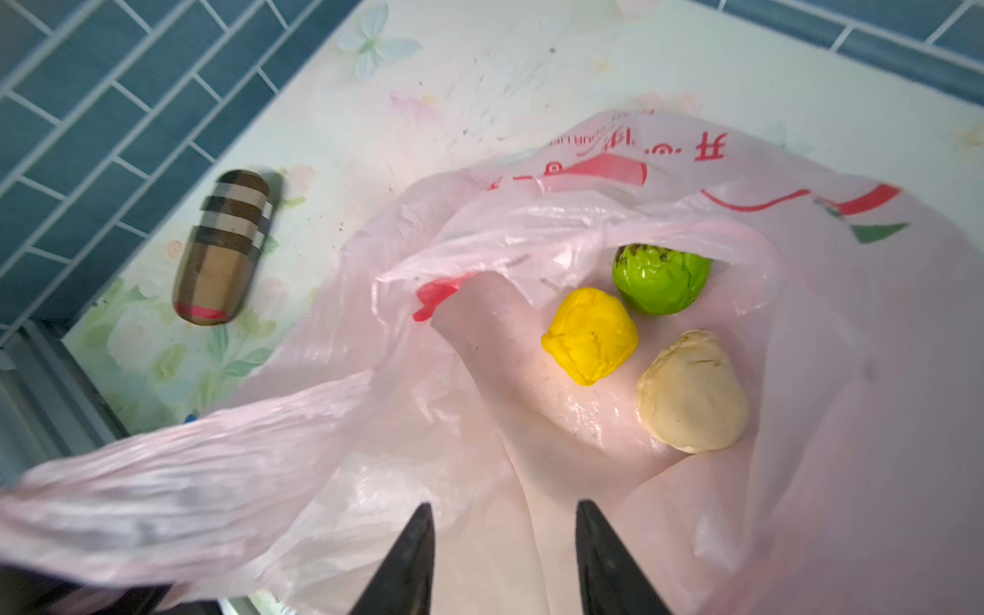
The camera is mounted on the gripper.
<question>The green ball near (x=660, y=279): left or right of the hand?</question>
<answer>right</answer>
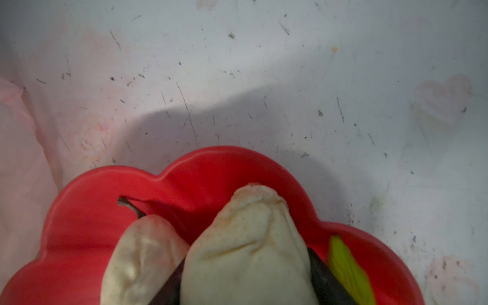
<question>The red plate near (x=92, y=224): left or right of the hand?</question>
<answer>left</answer>
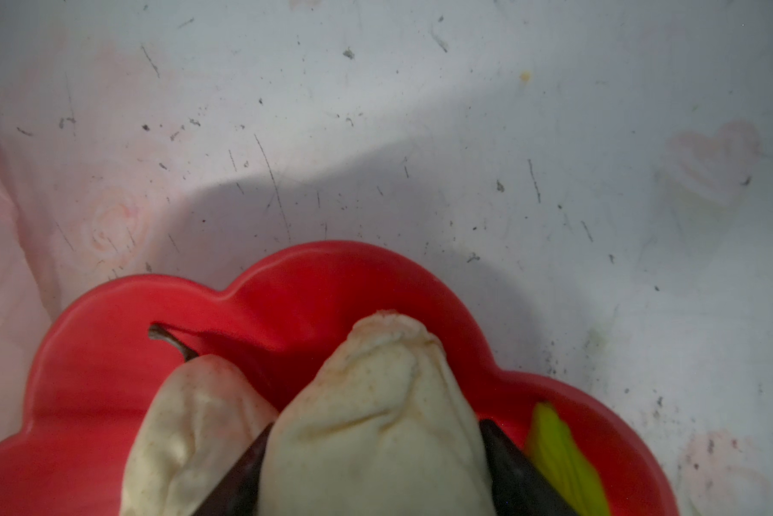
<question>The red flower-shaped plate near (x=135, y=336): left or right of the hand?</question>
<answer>left</answer>
